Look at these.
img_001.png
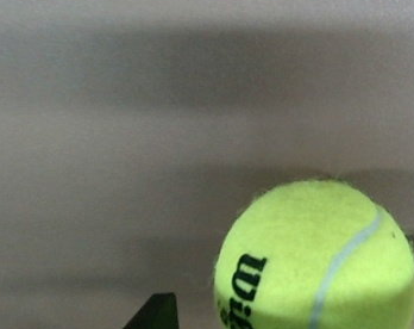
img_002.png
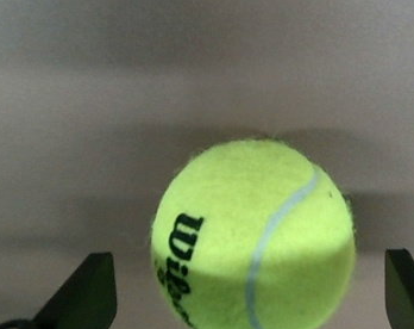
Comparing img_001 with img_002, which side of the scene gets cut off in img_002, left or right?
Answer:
Left.
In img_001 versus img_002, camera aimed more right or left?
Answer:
Left.
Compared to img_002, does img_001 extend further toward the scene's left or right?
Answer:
Left.
